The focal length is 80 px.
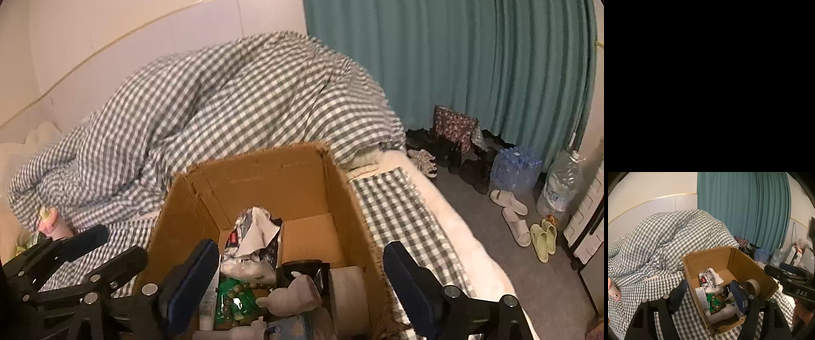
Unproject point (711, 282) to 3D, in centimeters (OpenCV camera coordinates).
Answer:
(1.1, 8.7, 30.5)

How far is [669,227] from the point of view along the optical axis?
34.2 cm

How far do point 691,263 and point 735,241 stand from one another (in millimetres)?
342

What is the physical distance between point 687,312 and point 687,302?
0.044 meters

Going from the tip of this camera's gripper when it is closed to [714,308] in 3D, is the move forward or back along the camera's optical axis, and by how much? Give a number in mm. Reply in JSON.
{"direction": "forward", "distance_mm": 118}

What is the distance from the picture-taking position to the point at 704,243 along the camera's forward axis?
415mm

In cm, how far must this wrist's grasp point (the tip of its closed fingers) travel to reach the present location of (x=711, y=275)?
19.0

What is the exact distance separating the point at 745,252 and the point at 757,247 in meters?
0.636

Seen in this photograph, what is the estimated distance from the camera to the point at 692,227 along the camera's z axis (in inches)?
16.10

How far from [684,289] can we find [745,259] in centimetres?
26.3

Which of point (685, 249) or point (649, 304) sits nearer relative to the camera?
point (649, 304)

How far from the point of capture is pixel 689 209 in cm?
98.9

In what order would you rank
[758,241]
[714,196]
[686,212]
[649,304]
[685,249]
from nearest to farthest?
1. [649,304]
2. [685,249]
3. [686,212]
4. [714,196]
5. [758,241]

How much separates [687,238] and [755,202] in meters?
2.080

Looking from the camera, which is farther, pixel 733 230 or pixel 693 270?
pixel 733 230

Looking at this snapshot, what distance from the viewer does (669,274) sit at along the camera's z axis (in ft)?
1.333

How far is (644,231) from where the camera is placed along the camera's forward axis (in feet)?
0.896

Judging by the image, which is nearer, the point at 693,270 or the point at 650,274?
the point at 693,270

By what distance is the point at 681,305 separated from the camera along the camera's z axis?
0.887 ft

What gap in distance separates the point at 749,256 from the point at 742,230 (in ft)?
2.236

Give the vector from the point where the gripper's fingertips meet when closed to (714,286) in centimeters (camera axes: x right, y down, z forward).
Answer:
(2.3, 6.2, 15.7)

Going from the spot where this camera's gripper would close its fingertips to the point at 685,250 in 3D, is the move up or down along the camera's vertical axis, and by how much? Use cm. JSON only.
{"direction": "up", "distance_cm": 8.2}

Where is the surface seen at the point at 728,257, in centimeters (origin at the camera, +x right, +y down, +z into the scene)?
(9.9, -1.2, 38.4)

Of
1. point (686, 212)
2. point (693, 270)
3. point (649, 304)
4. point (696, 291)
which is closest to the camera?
point (649, 304)

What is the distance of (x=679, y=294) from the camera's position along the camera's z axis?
0.088 metres

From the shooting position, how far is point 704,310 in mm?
233

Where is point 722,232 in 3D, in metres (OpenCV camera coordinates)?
(0.087, -0.176, 0.467)
